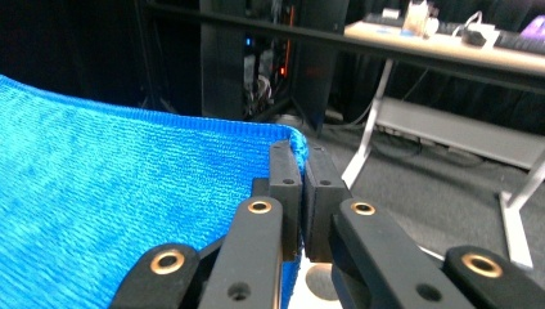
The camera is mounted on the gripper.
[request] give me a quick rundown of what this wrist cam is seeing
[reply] A dark gripper is in the foreground with its fingers at the edge of a bright blue cloth that fills the left side. Behind it is a dim room with grey flooring, black curtain-like backing and some equipment with small lights. A light-topped table with pale metal legs and some items on it stands at the upper right.
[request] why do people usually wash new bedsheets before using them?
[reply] Washing rinses out leftover dye and finishing chemicals and makes the sheets softer.
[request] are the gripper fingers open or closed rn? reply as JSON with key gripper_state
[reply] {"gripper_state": "closed"}
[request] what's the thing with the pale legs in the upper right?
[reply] It's a table with a light-coloured top and a few items on it.
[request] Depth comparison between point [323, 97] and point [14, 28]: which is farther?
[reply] point [323, 97]
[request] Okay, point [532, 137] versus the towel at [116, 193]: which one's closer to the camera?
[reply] the towel at [116, 193]
